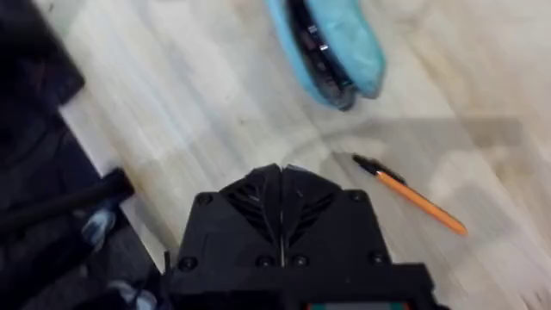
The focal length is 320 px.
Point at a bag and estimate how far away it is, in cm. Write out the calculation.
Position in the image: (331, 47)
Edge pixels: (290, 63), (368, 25)
Span in pixels = sqrt((368 - 290)**2 + (63 - 25)**2) = 87 px
Physical span ~ 7.7 cm
Depth = focal length * physical span / span in pixels = 320 * 7.7 / 87 = 28.3 cm
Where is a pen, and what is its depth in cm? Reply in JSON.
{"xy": [409, 194], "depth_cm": 35.4}
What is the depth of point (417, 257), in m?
0.368
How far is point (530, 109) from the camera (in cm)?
32.1
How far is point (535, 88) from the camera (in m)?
0.318
